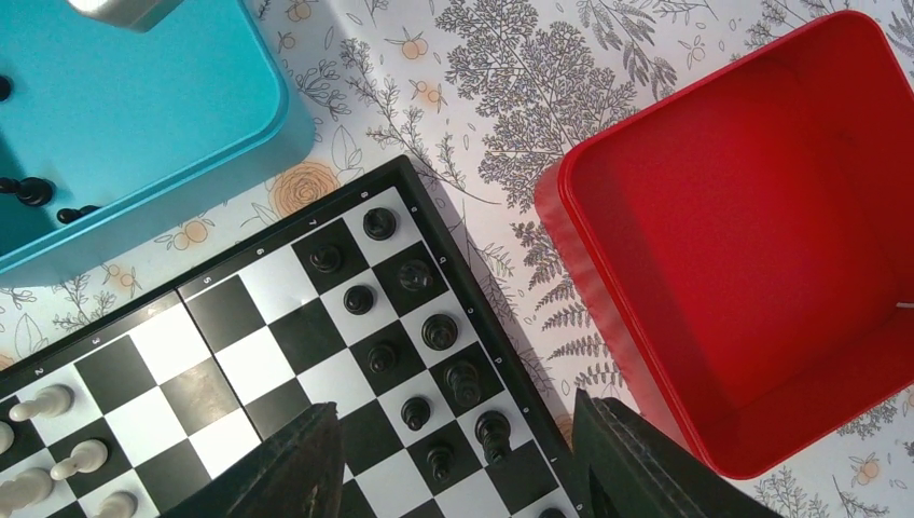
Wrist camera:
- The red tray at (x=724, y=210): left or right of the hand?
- Right
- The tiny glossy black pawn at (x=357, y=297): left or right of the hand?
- Left
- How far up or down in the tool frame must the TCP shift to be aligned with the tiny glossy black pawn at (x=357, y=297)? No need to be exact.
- 5 cm down
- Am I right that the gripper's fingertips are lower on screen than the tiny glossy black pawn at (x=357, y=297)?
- Yes
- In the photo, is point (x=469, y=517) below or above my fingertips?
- Below
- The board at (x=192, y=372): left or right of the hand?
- Left
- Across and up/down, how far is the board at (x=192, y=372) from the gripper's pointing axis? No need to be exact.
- 15 cm left, 9 cm down
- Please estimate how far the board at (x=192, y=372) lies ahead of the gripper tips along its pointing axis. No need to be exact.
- 12 cm
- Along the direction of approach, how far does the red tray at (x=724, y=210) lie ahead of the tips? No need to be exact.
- 20 cm
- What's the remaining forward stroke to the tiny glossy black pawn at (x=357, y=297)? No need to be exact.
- 14 cm
